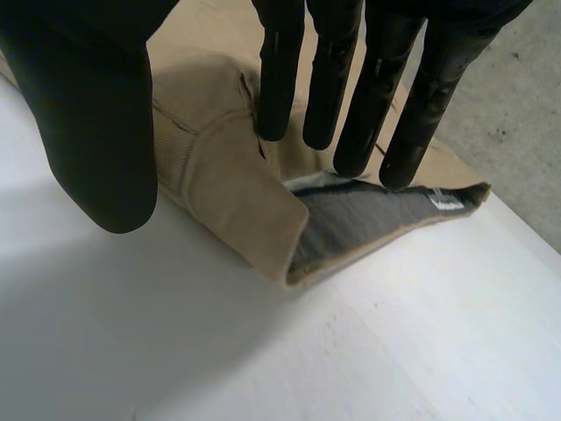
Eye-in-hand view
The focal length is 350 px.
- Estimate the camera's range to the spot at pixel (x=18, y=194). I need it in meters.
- Approx. 0.103 meters
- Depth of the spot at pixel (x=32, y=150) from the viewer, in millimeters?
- Approx. 116 millimeters
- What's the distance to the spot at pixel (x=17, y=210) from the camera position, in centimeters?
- Approx. 10.0 centimeters
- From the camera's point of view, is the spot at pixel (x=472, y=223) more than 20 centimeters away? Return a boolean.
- True
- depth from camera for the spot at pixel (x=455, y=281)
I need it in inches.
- Approx. 9.3 inches
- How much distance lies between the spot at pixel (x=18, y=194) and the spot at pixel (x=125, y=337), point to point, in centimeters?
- Approx. 5.5 centimeters
